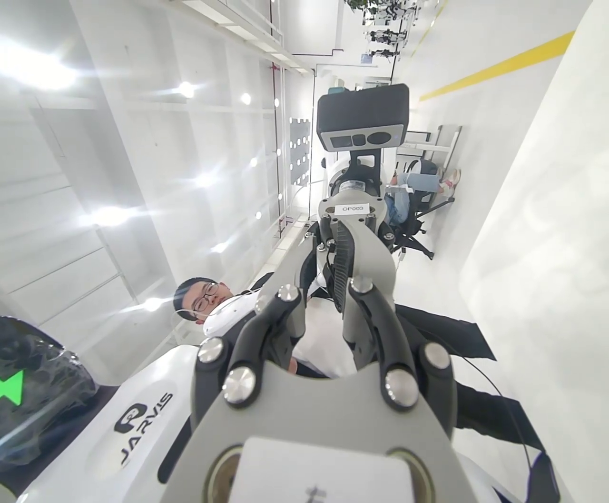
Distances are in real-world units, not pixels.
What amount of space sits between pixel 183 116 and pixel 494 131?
4.851 meters

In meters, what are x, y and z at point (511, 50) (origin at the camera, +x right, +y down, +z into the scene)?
(1.480, -1.449, 1.655)

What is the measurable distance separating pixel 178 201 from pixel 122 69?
205.2cm

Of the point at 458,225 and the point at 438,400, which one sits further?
the point at 458,225

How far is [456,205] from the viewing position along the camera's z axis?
2099mm

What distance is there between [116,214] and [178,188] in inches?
41.14

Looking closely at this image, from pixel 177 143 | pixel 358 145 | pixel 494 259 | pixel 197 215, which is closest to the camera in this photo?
pixel 358 145

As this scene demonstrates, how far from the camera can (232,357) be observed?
6.8 centimetres

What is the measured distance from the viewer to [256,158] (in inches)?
236.99

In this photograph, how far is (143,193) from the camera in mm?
3562

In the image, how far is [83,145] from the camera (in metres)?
2.913

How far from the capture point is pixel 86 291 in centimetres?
319.0

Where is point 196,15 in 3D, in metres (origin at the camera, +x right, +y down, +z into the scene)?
(-2.281, -3.960, 3.815)

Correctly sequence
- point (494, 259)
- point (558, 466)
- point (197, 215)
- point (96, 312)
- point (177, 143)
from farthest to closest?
1. point (197, 215)
2. point (177, 143)
3. point (96, 312)
4. point (494, 259)
5. point (558, 466)

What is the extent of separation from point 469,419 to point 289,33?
8.599 metres

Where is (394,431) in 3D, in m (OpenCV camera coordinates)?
(0.018, 0.049, 0.053)

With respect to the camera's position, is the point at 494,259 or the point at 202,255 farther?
the point at 202,255

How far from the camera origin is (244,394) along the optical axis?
0.183 ft

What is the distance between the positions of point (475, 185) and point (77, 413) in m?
2.398

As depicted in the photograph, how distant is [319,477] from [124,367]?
5.650m

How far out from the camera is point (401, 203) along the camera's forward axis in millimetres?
2356

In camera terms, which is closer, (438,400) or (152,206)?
(438,400)

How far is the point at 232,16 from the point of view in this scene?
4.077 meters
